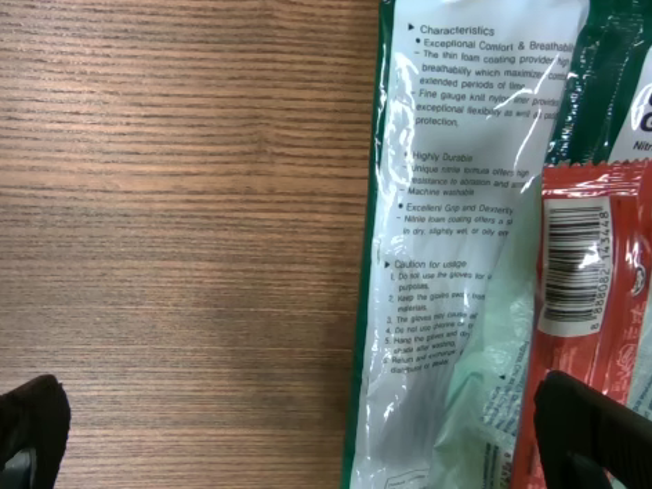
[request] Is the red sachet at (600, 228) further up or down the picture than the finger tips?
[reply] In the picture, the red sachet at (600, 228) appears further up.
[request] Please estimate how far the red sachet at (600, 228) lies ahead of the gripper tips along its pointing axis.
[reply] Depth-wise, along the approach, the red sachet at (600, 228) lies in front of the fingers by 2 cm.
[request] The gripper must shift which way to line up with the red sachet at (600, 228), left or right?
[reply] With respect to the fingers, the red sachet at (600, 228) is located on the right.
